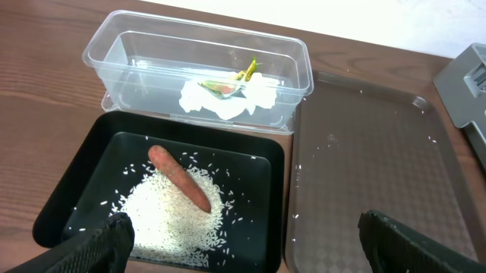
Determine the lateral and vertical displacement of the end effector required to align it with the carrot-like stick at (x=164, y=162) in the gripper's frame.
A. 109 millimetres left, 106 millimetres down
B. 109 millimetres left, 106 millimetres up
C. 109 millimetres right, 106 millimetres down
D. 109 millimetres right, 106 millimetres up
A.

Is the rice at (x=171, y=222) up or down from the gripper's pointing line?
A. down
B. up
A.

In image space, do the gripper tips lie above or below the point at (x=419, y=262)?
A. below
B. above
B.

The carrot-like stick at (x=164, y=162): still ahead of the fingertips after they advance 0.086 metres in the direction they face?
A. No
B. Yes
B.

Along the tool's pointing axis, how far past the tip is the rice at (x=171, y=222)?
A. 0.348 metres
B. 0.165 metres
B.

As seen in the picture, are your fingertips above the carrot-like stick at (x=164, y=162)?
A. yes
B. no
B.

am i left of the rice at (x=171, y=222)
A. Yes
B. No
B.

